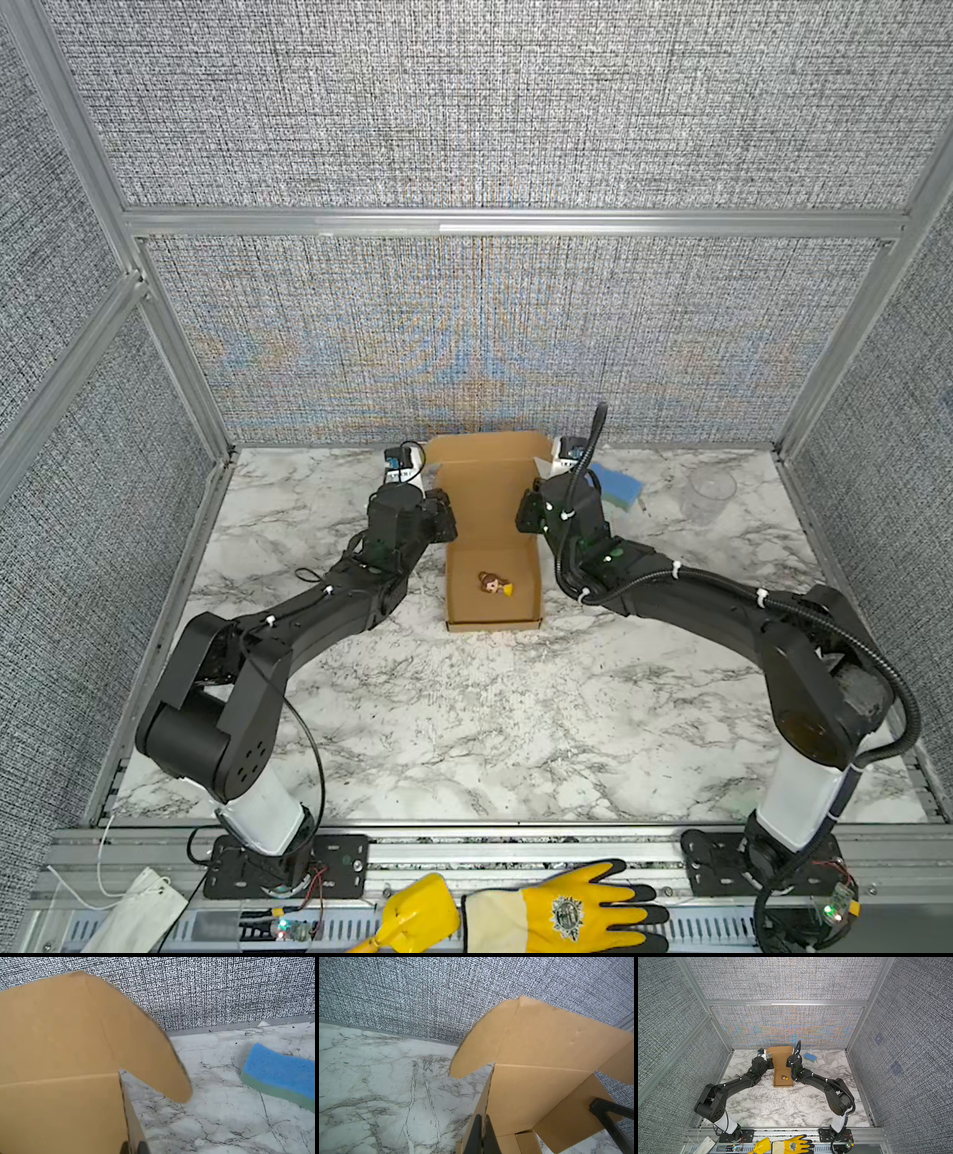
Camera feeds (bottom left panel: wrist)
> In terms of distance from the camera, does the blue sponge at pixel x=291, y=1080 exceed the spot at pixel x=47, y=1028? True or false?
true
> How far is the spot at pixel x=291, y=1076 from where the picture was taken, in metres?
~0.296 m
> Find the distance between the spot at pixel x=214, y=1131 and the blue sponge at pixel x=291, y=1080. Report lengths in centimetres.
~12.5 cm
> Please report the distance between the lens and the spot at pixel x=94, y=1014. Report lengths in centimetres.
~7.2 cm
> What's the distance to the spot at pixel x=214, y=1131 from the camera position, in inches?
~11.7 in
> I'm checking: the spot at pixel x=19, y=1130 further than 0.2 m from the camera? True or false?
false
